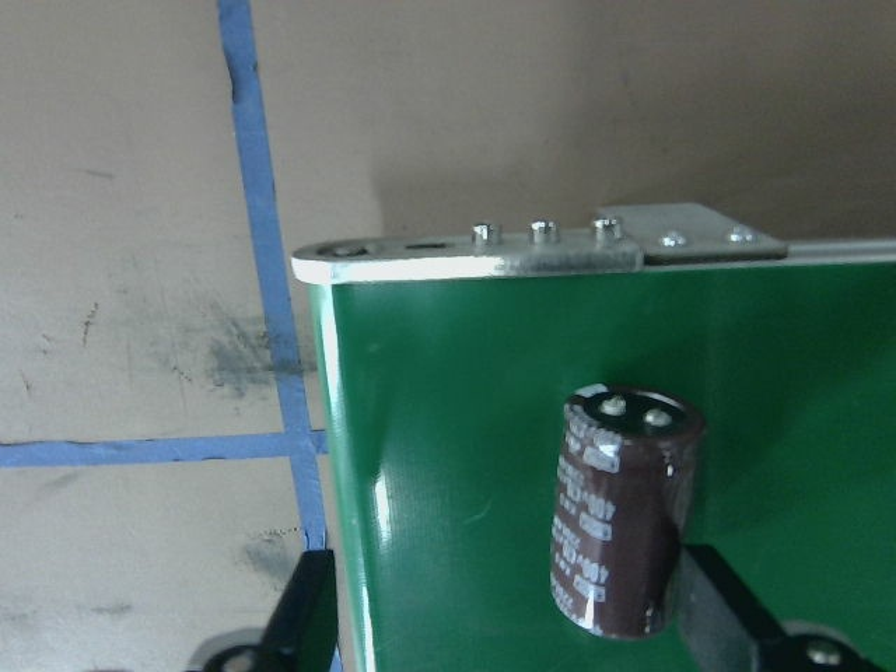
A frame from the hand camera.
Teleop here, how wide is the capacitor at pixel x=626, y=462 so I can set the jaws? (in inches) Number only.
1.1
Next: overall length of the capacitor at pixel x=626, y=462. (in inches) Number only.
2.3
